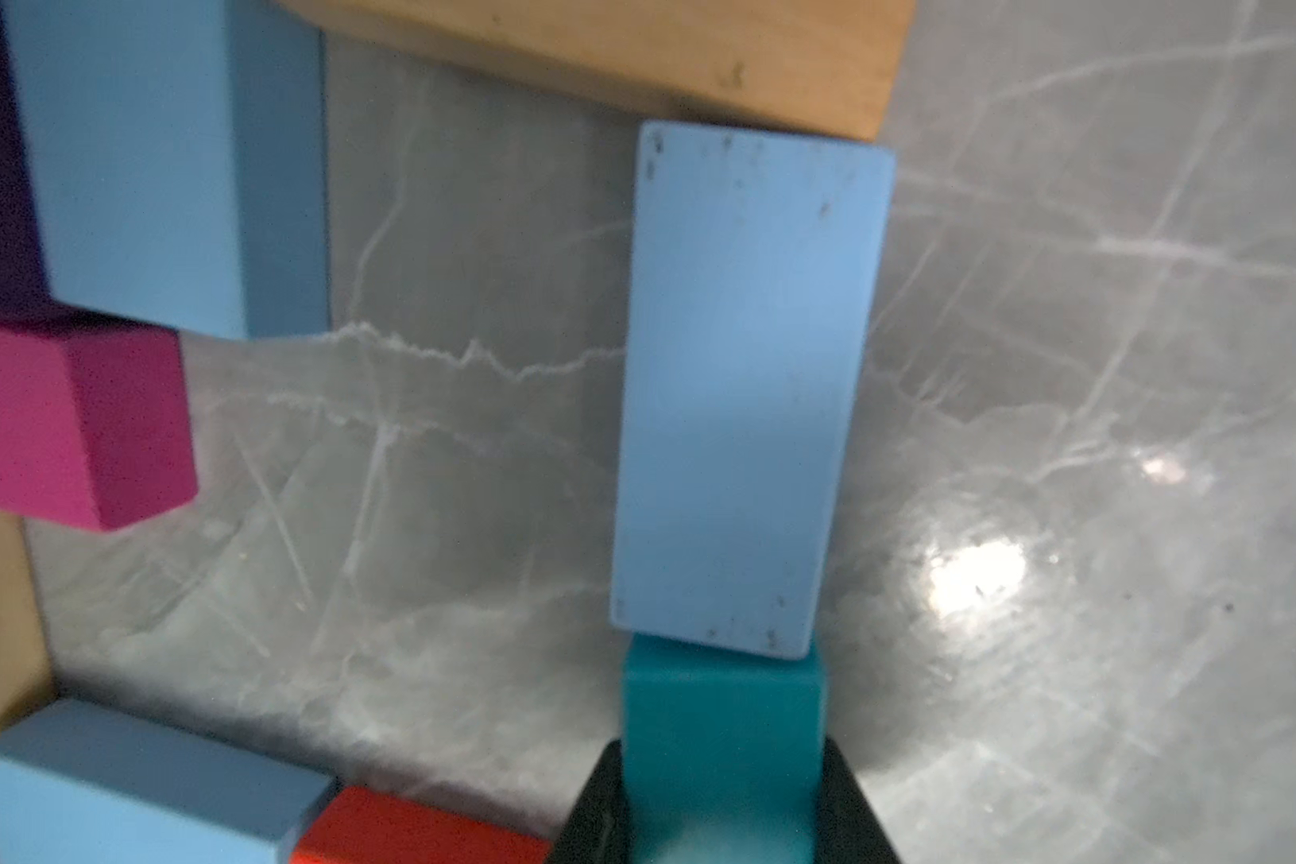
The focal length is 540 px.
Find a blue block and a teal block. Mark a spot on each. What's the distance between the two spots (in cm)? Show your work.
Blue block: at (758, 210), depth: about 6.1 cm
Teal block: at (721, 713), depth: about 7.7 cm
Difference in the image plane: about 6.0 cm
Depth difference = 7.7 - 6.1 = 1.6 cm
Distance = sqrt(difference in the image plane^2 + depth difference^2) = sqrt(6.0^2 + 1.6^2) = 6.2 cm
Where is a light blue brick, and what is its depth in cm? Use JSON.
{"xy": [170, 94], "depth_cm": 6.3}
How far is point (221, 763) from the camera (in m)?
0.105
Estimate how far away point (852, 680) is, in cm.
9.1
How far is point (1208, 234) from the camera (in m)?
0.068
